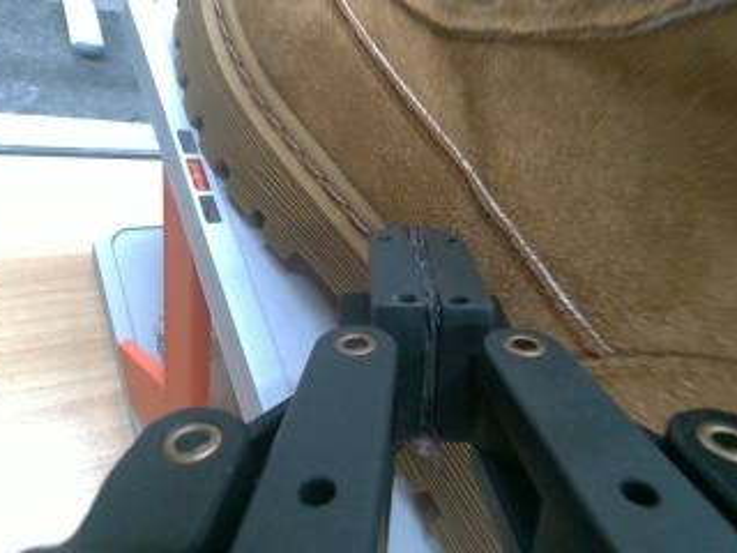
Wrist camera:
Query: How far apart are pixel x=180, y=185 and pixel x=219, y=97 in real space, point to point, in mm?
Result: 29 mm.
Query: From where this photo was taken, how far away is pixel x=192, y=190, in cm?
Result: 14.8 cm.
